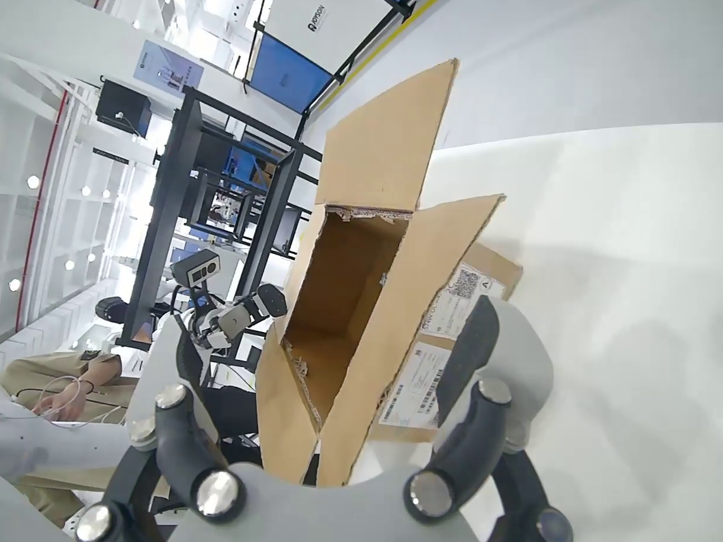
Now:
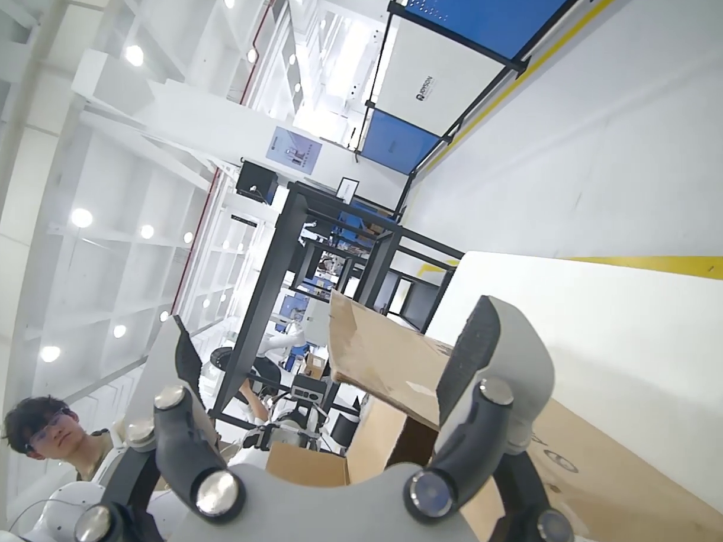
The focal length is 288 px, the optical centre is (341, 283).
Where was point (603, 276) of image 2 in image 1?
[445, 153]
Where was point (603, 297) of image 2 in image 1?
[444, 166]
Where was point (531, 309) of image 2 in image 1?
hidden
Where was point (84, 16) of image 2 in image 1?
out of view
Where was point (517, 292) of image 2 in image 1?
hidden
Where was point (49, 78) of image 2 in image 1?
out of view
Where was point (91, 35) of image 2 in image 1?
out of view
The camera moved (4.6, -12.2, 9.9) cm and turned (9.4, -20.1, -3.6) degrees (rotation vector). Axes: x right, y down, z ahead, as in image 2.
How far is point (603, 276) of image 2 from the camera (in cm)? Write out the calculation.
Match in image 1: (445, 153)
Lens distortion: too large to triangulate
Depth by eye: about 31.3 cm
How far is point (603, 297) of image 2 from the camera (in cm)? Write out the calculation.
Match in image 1: (444, 166)
Lens distortion: too large to triangulate
Depth by eye: about 30.6 cm
